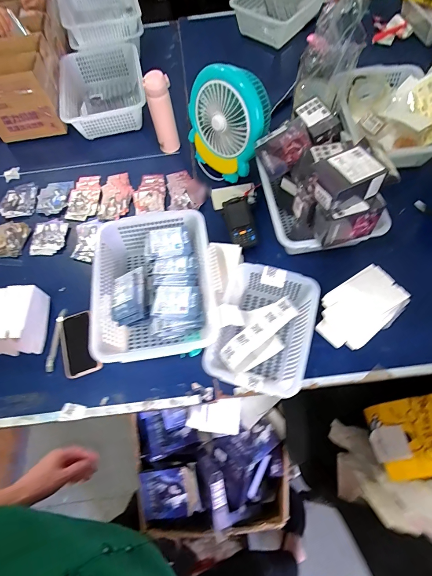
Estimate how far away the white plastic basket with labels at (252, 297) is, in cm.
70.0
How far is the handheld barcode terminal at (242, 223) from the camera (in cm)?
86.5
